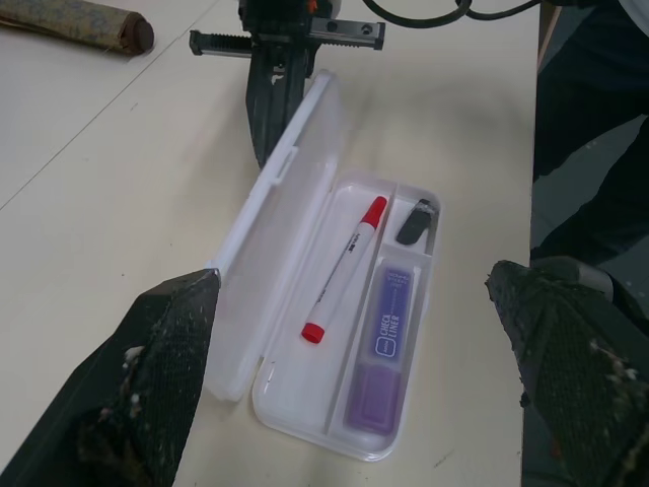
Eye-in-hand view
1. Camera distance of the point at [364, 342]? Measure in centimetres. Roughly is fine.
25
2. Which lies at the greater depth: the point at [431, 121] or the point at [408, 231]?
point at [431, 121]
3. Distance of the point at [497, 107] from the lens? Measure in centimetres. Roughly is fine.
40
4. Is the point at [90, 374] located more distant from the camera compared to the point at [359, 319]? Write 1 for yes and 0 for no.
0
5. Give me the range from the camera to the point at [341, 237]. Measure in centimetres. Roughly is fine.
29
6. Calculate the distance from the point at [341, 237] to the point at [497, 107]. Measure in centimetres. Roughly is fine.
24
